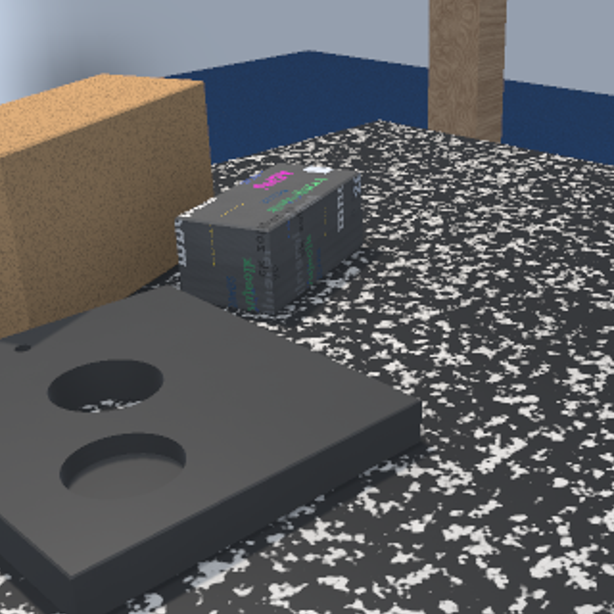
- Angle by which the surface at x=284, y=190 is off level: 0 degrees
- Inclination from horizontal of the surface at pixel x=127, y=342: 0 degrees
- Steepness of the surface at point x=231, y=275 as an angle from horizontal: 90 degrees
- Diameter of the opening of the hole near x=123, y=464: 0.031 m
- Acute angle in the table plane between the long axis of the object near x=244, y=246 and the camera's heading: 28 degrees
